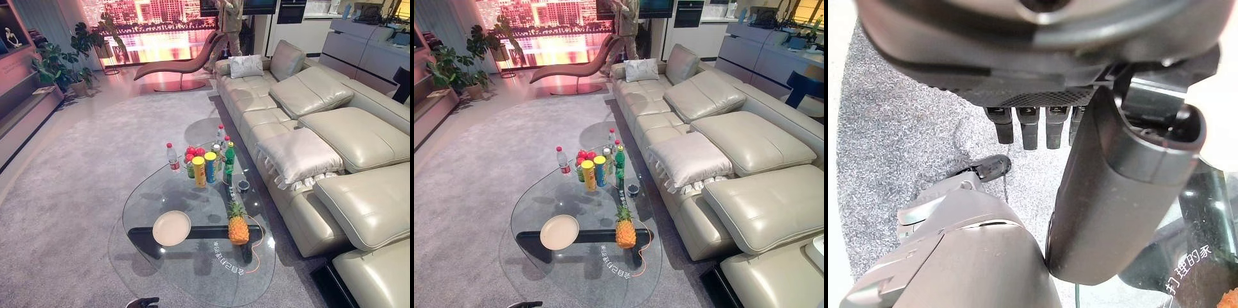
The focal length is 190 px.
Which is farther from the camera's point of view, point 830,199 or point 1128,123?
point 830,199

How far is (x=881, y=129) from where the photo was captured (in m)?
0.526

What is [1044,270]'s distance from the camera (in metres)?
0.109

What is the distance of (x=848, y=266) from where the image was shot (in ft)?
1.614

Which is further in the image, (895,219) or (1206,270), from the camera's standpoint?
(895,219)

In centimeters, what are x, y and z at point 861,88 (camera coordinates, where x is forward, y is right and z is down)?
(51.9, -49.3, -20.3)

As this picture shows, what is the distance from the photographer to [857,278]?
494 mm

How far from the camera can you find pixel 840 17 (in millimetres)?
507

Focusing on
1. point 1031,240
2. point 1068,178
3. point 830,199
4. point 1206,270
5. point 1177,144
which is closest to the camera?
point 1177,144

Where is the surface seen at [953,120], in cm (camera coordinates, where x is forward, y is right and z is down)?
(57.3, -26.3, -12.6)

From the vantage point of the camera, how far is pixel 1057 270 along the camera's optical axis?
0.093 m

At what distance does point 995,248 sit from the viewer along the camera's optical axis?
4.41 inches

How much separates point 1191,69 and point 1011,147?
0.580 meters

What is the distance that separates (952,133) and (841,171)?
11.51 inches

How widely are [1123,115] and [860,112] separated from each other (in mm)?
702

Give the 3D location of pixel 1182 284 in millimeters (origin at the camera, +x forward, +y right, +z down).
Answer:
(332, 248, 211)

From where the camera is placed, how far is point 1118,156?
53 millimetres

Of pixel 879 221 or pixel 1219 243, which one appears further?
pixel 879 221

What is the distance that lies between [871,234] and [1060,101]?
25.97 inches

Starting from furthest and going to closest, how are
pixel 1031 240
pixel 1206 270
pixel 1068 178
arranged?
1. pixel 1206 270
2. pixel 1031 240
3. pixel 1068 178

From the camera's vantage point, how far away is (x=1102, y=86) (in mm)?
61

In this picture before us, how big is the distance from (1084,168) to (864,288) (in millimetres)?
169

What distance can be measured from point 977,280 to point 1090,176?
0.078 m
